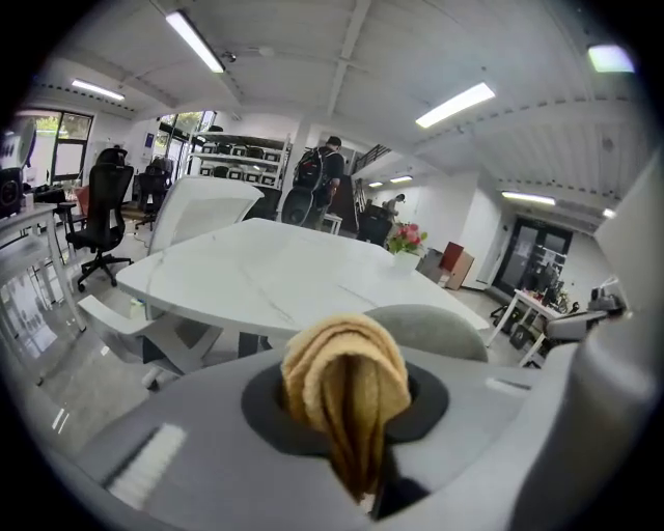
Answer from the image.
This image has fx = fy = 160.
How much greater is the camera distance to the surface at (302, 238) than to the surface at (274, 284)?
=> Approximately 34.9 centimetres.
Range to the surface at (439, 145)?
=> Estimated at 217.6 centimetres.
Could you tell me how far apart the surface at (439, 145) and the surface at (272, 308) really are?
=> roughly 363.0 centimetres
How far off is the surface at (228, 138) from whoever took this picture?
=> 207.8 centimetres from the camera.
